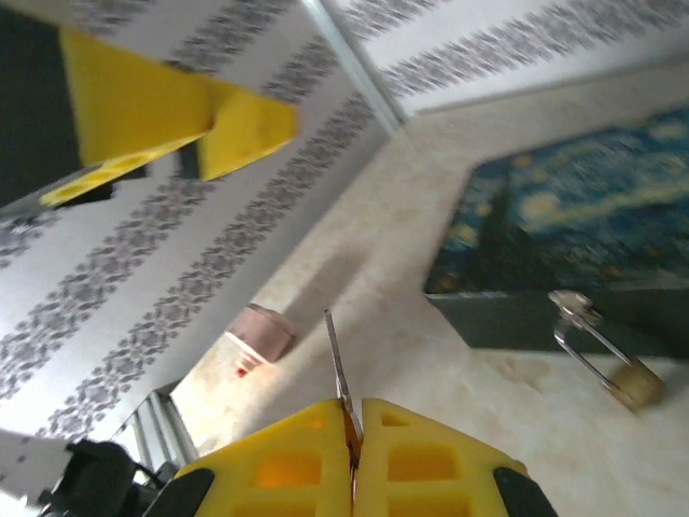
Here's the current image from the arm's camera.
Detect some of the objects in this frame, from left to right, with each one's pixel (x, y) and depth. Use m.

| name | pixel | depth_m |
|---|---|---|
| pink bottle | [263, 335] | 0.556 |
| starry night box | [603, 215] | 0.296 |
| brass padlock | [634, 385] | 0.274 |

